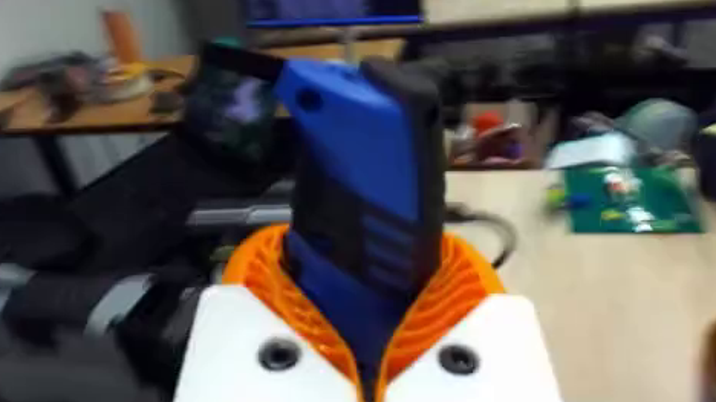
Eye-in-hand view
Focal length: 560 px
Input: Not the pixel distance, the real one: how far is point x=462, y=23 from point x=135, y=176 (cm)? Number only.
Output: 142.9
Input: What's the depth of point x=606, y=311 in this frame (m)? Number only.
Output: 0.616
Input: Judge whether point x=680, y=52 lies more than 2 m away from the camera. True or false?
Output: true
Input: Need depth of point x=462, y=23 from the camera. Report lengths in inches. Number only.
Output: 82.0
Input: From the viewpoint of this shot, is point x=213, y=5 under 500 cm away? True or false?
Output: true
